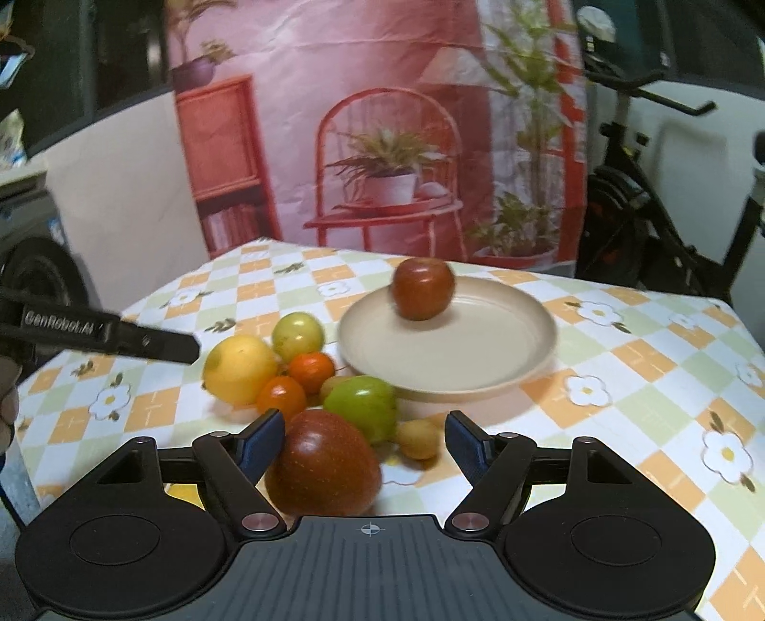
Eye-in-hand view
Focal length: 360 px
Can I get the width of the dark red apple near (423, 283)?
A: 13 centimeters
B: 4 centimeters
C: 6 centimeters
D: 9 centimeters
C: 6 centimeters
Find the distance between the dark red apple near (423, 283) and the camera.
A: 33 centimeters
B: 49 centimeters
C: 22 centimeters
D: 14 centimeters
A: 33 centimeters
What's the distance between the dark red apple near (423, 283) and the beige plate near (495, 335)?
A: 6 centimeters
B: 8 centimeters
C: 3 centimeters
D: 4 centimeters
B: 8 centimeters
